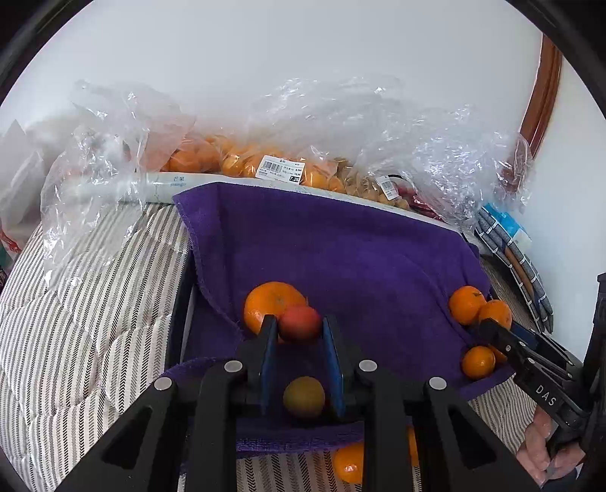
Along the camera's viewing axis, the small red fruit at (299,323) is 0.11 metres out.
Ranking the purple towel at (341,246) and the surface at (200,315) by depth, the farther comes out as the purple towel at (341,246).
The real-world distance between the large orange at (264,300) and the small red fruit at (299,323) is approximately 0.03 metres.
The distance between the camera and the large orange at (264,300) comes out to 0.14 metres.
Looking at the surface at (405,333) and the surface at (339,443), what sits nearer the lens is the surface at (339,443).
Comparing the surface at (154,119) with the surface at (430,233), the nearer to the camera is the surface at (154,119).
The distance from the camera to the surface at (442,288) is 0.23 metres.
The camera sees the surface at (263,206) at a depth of 0.21 metres.
